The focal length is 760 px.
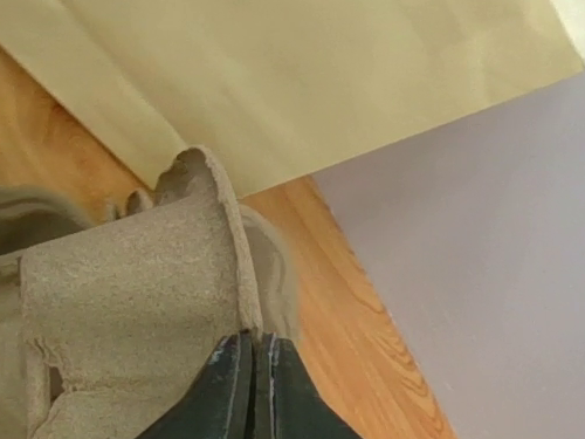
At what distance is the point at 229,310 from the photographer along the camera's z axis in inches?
6.12

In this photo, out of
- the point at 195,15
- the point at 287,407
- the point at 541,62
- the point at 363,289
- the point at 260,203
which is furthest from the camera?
the point at 363,289

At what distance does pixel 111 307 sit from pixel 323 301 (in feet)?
1.247

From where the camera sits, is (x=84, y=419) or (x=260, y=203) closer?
(x=84, y=419)

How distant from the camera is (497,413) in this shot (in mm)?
542

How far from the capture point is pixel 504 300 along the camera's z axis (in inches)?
19.59

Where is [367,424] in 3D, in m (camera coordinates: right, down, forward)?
(0.053, 0.144, 0.526)

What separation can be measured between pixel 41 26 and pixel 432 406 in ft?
1.251

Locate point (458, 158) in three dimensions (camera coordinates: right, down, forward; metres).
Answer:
(0.102, -0.037, 0.477)

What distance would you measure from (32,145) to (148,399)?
314mm

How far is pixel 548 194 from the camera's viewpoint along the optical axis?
1.473 feet

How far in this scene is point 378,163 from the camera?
1.699 ft

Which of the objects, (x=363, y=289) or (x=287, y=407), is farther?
(x=363, y=289)

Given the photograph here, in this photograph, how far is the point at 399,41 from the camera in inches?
12.49

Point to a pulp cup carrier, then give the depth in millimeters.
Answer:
(128, 301), 160 millimeters

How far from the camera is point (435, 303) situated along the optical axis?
0.536m

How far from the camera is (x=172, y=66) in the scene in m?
0.388

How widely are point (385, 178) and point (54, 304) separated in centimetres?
37.8
